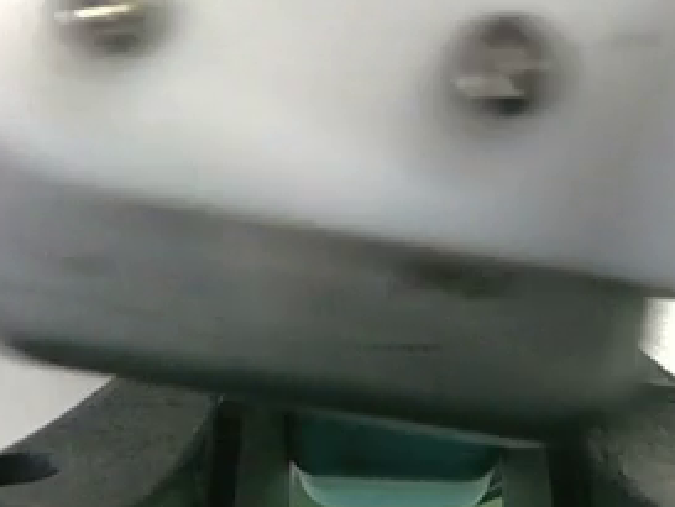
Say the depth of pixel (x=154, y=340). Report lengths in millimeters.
65
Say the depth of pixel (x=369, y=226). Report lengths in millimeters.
53
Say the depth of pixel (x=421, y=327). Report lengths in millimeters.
62
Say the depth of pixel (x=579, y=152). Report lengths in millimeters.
50
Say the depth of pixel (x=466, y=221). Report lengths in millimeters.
52
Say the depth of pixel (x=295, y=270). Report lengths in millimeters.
61
